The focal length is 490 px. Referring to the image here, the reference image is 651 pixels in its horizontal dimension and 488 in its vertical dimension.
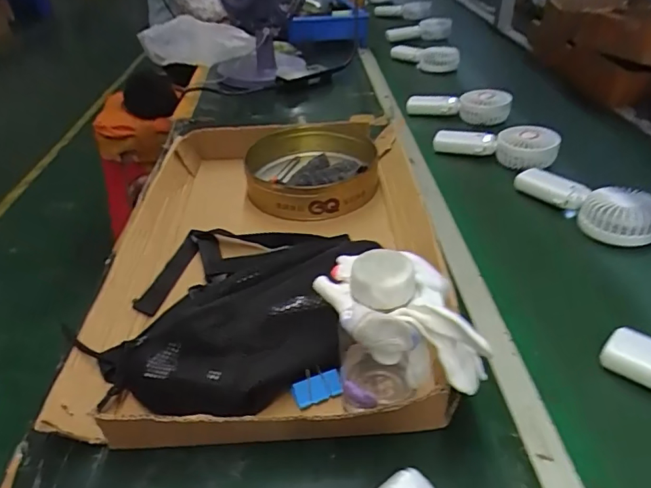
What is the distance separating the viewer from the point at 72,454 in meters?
0.377

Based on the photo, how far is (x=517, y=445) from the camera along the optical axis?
38.0 cm

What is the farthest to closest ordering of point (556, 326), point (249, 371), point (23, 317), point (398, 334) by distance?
point (23, 317) → point (556, 326) → point (249, 371) → point (398, 334)

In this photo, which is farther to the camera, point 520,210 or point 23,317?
point 23,317

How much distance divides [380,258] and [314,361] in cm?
12.0

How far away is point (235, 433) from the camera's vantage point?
36.7 centimetres

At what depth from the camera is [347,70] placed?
3.470ft

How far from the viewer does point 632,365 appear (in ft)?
1.419

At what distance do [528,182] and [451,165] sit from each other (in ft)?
0.500

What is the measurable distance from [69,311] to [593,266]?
146.0 centimetres

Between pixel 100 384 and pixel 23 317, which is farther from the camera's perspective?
pixel 23 317

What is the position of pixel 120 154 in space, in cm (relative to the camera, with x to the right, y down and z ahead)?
(-53.1, -23.2, 124.5)

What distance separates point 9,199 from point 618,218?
6.349 ft

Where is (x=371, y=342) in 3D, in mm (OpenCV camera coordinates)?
(30, 64, 318)

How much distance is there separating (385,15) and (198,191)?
2.769 ft

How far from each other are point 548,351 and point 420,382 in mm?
273

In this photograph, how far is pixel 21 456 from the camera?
383 mm

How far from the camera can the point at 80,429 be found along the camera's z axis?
379mm

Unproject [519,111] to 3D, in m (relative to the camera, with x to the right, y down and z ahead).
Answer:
(0.350, -0.240, 0.889)

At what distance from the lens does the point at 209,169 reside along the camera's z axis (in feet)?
2.458

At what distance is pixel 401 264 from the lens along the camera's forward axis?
1.075ft

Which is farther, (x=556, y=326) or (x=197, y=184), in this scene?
(x=197, y=184)

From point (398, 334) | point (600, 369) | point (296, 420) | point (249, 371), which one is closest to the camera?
point (398, 334)
